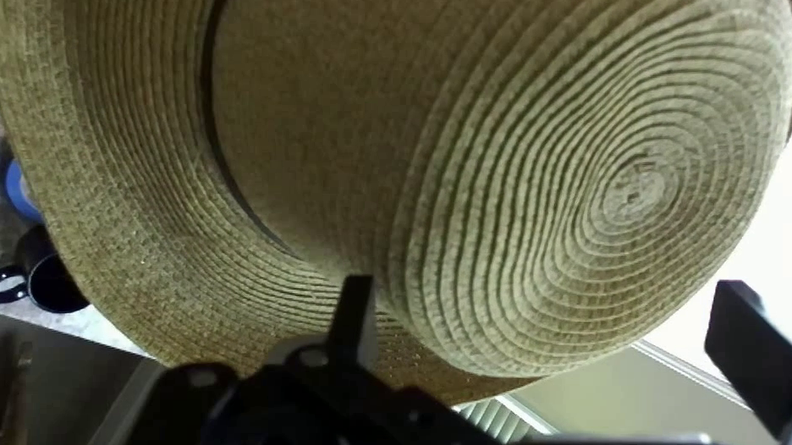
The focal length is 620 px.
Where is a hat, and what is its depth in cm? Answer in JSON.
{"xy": [518, 145], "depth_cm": 14.7}
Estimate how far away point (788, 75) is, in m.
0.167
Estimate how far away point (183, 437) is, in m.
0.092
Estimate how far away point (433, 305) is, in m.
0.168
